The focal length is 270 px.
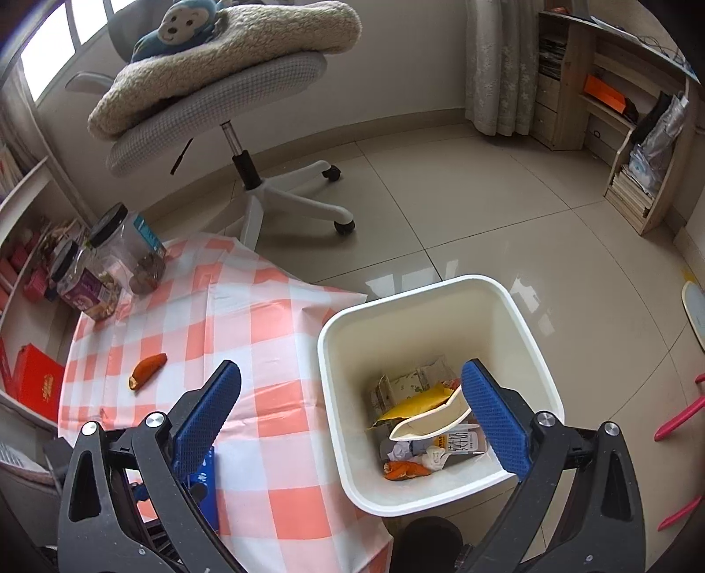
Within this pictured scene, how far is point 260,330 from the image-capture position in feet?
1.02

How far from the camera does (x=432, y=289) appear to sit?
29.8cm

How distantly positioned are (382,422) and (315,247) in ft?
1.68

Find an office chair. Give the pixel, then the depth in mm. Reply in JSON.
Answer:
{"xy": [245, 105], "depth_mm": 356}

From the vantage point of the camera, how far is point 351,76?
89.4 cm

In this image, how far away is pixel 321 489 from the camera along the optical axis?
0.20m

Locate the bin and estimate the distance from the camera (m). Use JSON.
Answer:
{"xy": [517, 320], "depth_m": 0.254}

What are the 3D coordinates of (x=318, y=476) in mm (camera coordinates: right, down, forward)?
(-31, 175, 207)

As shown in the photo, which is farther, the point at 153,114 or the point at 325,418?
the point at 153,114

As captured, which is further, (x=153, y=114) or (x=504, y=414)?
(x=153, y=114)

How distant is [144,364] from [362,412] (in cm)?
33.3

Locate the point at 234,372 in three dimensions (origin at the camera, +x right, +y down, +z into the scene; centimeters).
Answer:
(-4.9, 3.5, 10.1)

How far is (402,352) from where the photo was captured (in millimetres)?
368

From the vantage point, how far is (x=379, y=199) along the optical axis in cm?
83.2

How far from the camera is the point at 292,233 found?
2.636 feet

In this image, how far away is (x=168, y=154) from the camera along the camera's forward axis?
92.6cm

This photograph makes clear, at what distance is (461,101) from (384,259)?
1.03 m

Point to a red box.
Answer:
[39, 388]

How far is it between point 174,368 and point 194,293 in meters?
0.12

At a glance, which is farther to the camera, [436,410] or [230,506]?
[436,410]
